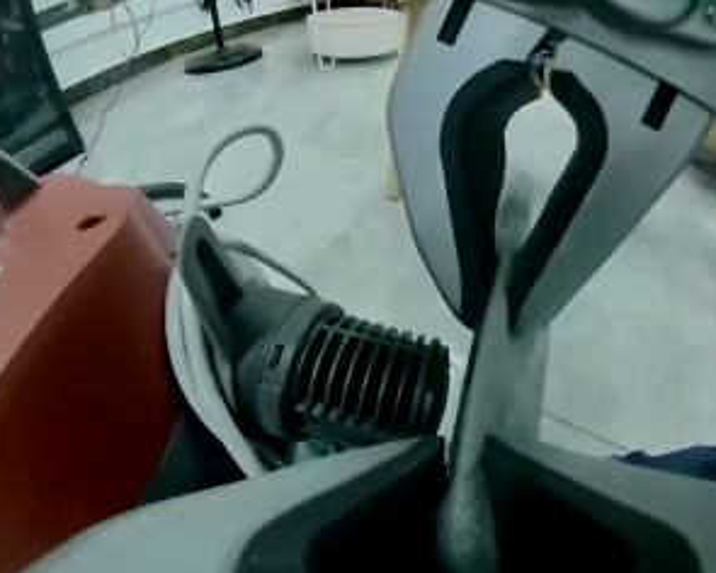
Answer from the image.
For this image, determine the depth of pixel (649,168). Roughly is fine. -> Maybe 8 centimetres.
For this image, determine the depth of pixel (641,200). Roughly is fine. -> Maybe 9 centimetres.
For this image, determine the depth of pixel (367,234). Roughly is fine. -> Maybe 79 centimetres.
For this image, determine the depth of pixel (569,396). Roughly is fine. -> Maybe 51 centimetres.
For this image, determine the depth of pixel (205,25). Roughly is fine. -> Maybe 201 centimetres.
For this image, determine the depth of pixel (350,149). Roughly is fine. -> Maybe 104 centimetres.
